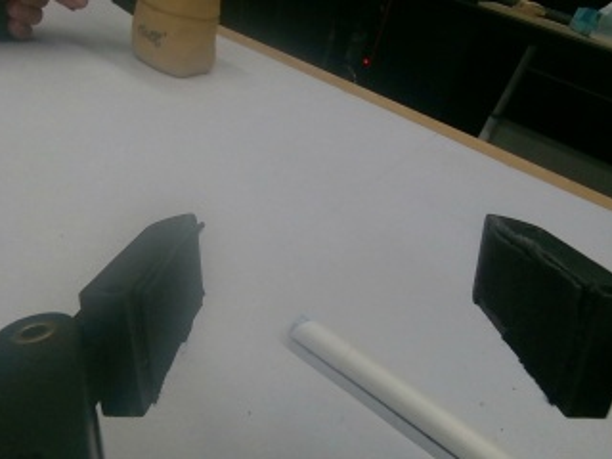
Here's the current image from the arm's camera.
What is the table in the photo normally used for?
A table is normally used to provide a flat surface on which to place objects or carry out work.
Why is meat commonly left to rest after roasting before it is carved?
Resting allows the meat to retain more of its juices when it is carved.
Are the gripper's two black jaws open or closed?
They are open.
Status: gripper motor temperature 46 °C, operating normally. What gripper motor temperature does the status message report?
The reported gripper motor temperature is 46 °C.
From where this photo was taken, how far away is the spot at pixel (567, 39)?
925 mm
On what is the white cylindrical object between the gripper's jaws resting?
It is resting on the white tabletop.
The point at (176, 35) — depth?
388 mm
